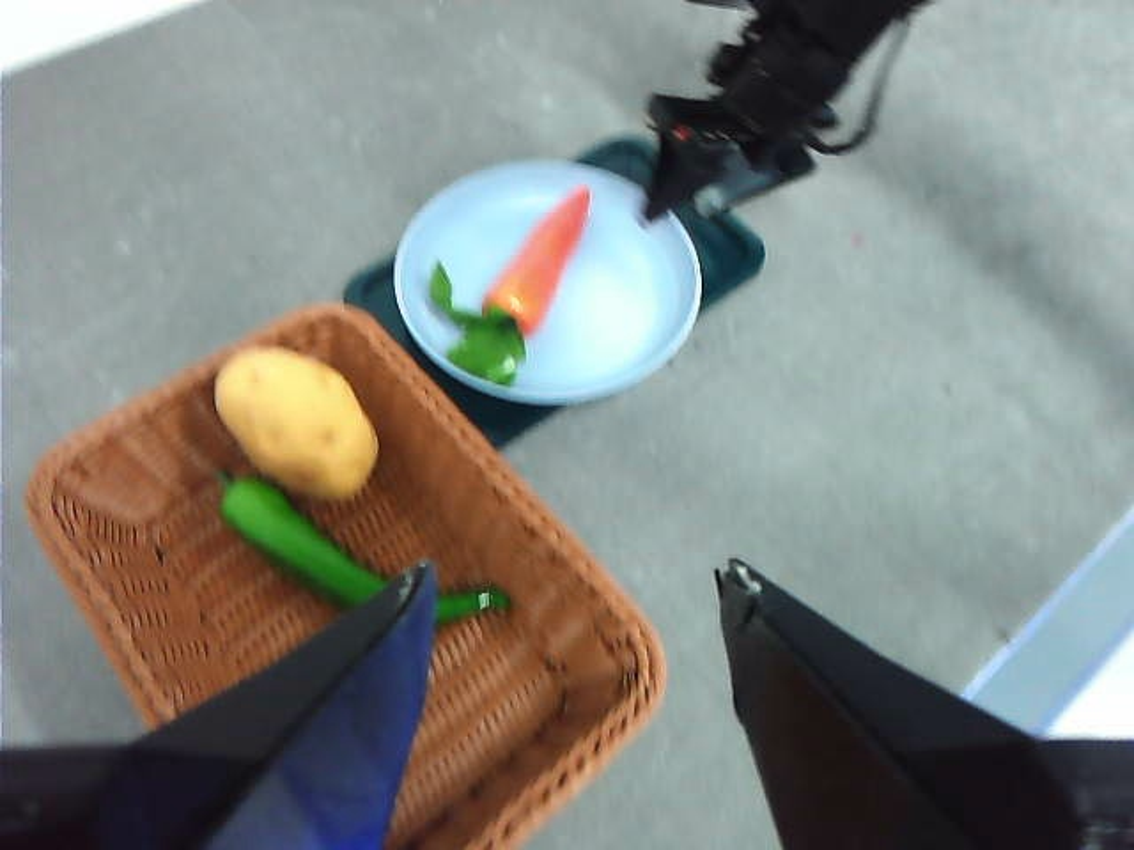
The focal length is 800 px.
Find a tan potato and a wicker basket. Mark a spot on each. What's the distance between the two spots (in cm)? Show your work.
Tan potato: at (289, 408), depth ≈ 41.5 cm
Wicker basket: at (541, 686), depth ≈ 42.1 cm
Offset across the image ≈ 19.4 cm
Depth offset = 42.1 - 41.5 = 0.6 cm
Distance = √(offset across the image² + depth offset²) = √(19.4² + 0.6²) = 19.4 cm
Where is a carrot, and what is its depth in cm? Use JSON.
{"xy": [525, 287], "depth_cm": 52.1}
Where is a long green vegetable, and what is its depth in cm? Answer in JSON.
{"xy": [254, 505], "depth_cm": 42.5}
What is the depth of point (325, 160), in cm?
62.2
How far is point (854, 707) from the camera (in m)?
0.085
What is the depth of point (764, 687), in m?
0.110
